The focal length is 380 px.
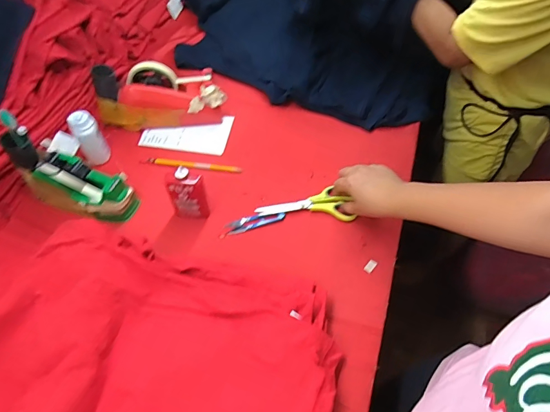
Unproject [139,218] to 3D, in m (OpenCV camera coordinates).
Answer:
(-0.229, 0.022, 0.683)

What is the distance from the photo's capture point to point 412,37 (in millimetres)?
781

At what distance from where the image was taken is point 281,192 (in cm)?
72.5

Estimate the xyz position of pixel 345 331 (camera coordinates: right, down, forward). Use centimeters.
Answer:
(10.6, 18.9, 56.7)

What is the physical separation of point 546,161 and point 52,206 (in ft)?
4.01

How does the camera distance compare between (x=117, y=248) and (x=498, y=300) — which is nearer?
(x=117, y=248)

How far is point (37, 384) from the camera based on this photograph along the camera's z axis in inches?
18.25

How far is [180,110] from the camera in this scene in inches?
30.85

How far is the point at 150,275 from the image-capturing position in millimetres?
548

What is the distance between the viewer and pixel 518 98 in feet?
2.54

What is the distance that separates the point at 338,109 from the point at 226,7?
0.46m

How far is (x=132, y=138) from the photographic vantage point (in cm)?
80.1

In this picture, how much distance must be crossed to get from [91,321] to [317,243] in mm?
350

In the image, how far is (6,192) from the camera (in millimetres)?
699

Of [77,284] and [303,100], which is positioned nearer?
[77,284]

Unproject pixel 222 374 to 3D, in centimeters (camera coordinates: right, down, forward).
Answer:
(-6.4, 21.4, 49.4)

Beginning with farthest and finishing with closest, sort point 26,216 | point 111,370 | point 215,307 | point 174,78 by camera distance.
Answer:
point 174,78 > point 26,216 > point 215,307 > point 111,370

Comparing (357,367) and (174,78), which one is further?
(174,78)

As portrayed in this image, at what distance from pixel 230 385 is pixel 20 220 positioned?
46.1 centimetres

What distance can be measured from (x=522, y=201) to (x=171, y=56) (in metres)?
0.87

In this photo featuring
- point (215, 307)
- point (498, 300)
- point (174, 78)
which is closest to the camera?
point (215, 307)

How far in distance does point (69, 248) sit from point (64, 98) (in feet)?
1.21

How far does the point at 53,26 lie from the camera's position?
2.372 feet
